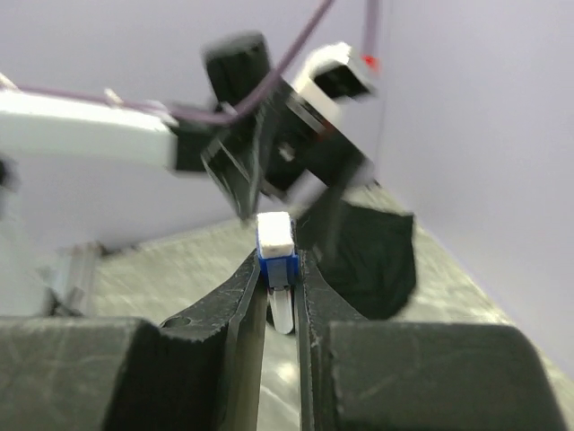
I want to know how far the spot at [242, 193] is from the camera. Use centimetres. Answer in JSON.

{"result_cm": 27.7}

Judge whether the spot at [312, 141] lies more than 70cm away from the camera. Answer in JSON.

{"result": false}

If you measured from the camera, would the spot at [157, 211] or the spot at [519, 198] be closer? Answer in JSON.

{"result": "spot at [519, 198]"}

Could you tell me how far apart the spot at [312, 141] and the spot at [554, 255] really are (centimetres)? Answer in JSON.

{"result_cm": 41.3}

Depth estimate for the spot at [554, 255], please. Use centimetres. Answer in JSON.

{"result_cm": 50.2}

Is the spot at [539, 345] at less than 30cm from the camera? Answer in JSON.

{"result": false}

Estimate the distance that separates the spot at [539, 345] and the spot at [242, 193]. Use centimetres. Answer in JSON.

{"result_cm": 56.7}

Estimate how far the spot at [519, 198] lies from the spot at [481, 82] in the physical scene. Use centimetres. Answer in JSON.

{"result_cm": 19.4}

